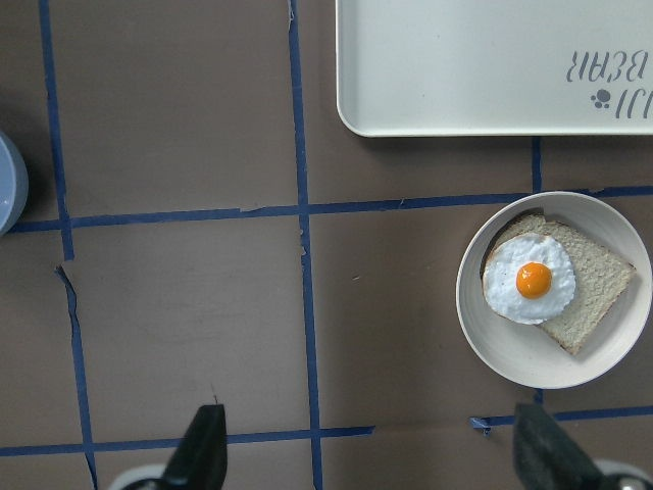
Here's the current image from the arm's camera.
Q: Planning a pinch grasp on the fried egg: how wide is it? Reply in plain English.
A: The fried egg is roughly 9.1 centimetres across.
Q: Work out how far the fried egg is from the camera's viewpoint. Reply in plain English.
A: From where the picture was taken, the fried egg is about 45.7 centimetres away.
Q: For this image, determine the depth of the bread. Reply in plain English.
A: The photo places the bread at a depth of 47.3 centimetres.
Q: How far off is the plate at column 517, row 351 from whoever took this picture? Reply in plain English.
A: In camera coordinates, the plate at column 517, row 351 has a depth of 49.4 centimetres.
